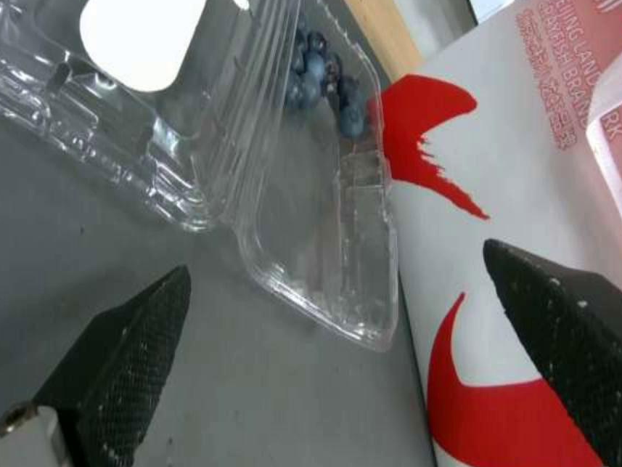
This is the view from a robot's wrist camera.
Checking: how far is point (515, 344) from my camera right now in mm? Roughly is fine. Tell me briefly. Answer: The camera is 253 millimetres from point (515, 344).
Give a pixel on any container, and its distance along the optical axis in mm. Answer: (305, 187), 241 millimetres
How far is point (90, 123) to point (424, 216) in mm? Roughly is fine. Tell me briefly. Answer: ~251 millimetres
